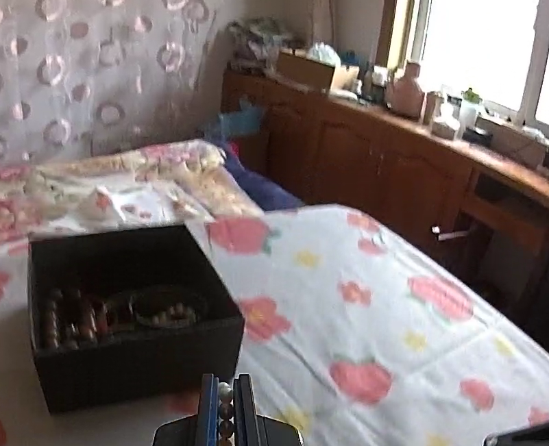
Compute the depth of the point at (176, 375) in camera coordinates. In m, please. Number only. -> 0.24
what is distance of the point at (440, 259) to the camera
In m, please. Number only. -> 1.13
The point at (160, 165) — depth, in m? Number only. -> 1.35
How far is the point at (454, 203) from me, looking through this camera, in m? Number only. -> 1.38
